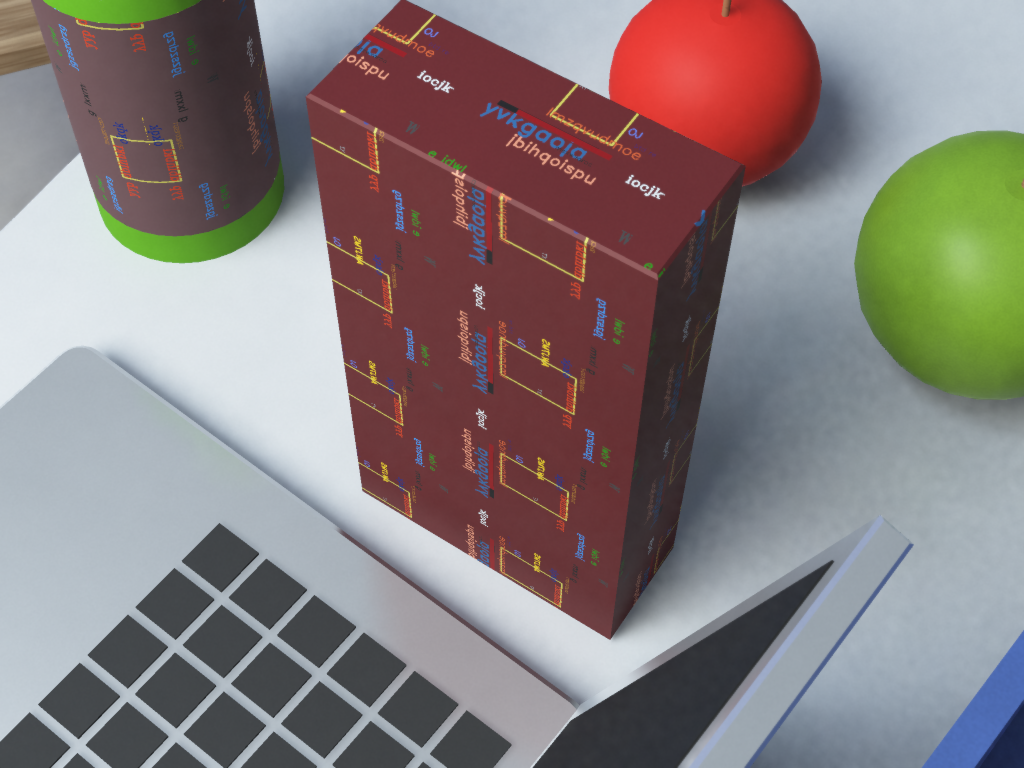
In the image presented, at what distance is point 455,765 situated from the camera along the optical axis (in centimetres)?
45.4

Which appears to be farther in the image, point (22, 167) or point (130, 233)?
point (22, 167)

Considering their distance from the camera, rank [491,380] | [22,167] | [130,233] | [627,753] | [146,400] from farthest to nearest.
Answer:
[22,167] → [130,233] → [146,400] → [491,380] → [627,753]

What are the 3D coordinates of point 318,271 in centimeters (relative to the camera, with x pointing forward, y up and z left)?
(56.1, 3.8, 6.6)

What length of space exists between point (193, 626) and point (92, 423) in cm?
7.8

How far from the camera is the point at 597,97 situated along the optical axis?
0.364 meters

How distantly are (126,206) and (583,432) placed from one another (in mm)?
211

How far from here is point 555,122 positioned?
360 mm

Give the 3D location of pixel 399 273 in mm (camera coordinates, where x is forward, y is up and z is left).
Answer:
(399, 27, 27)

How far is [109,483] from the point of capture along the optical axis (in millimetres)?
502

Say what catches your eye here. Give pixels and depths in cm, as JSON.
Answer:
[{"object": "box", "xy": [519, 305], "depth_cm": 37.7}]

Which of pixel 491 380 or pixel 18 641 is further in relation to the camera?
pixel 18 641

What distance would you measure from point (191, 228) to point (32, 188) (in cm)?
113.1

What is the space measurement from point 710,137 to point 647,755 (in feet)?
0.900

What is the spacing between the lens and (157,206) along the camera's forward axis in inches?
21.15

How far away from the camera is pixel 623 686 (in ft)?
1.368

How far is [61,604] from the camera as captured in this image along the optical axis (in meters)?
0.480

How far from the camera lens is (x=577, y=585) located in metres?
0.472
